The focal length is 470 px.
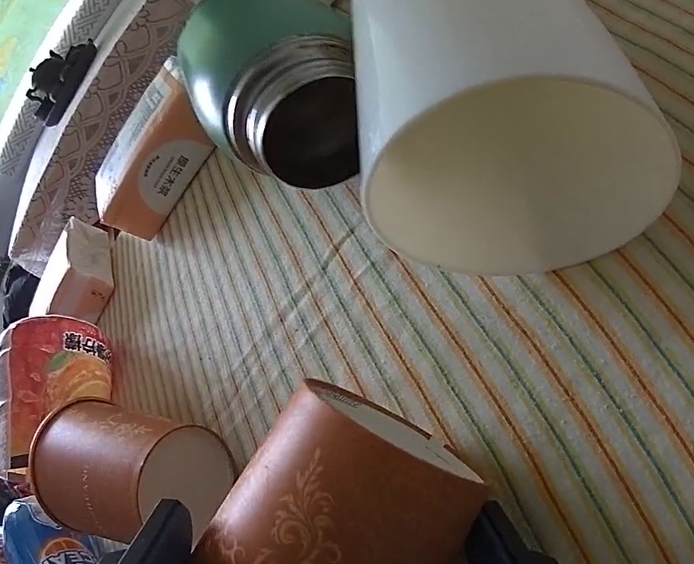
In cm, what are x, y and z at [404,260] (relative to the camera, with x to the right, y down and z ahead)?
(2.0, -0.8, 16.6)

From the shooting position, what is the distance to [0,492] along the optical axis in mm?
1838

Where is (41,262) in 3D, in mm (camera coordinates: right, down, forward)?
(-746, -84, 985)

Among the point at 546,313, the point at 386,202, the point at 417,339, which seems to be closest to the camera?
the point at 386,202

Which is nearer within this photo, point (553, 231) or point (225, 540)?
point (225, 540)

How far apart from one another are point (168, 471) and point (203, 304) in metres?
0.11

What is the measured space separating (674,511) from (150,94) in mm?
353

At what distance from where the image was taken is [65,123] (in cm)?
84.1

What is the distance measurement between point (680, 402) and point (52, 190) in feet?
3.65

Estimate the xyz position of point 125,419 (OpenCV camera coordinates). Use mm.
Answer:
(-93, 54, 175)

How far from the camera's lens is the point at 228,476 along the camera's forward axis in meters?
0.18

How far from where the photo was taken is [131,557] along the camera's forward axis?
0.08 metres

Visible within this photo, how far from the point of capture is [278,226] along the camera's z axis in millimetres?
221

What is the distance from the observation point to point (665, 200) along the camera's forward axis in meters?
0.10

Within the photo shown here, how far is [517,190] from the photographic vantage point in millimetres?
100

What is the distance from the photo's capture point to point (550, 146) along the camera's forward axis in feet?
0.28

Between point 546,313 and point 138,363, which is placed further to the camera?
point 138,363

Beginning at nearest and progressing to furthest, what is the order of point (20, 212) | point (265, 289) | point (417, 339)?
point (417, 339), point (265, 289), point (20, 212)

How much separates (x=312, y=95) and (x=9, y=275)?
154.3 centimetres

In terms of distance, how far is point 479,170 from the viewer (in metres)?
0.09

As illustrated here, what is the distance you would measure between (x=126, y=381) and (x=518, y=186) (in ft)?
0.89

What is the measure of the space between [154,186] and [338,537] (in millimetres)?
268

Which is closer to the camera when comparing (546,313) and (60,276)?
(546,313)
